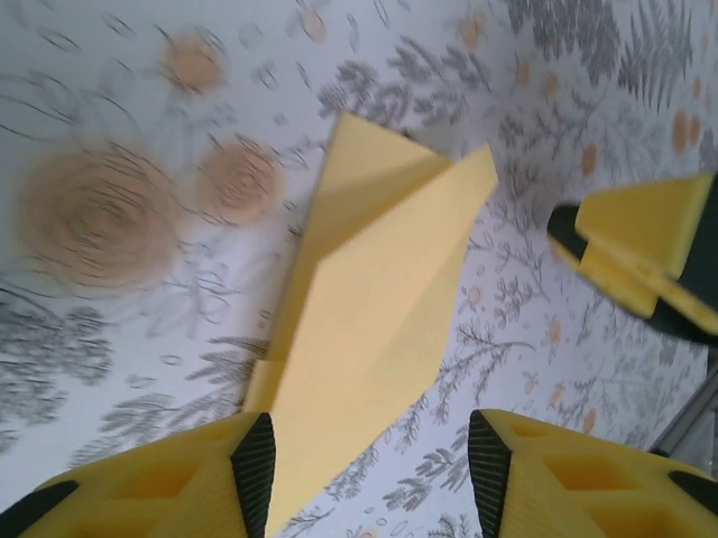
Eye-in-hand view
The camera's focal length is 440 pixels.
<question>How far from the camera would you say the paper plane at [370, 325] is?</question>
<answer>Approximately 0.166 metres.</answer>
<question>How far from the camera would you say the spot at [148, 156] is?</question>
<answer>Approximately 0.129 metres.</answer>
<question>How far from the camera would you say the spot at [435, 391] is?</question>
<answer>Approximately 0.221 metres.</answer>
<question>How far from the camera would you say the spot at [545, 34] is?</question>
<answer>Approximately 0.248 metres.</answer>
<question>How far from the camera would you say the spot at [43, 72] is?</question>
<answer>Approximately 0.111 metres.</answer>
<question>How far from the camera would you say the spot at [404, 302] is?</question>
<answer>Approximately 0.173 metres.</answer>
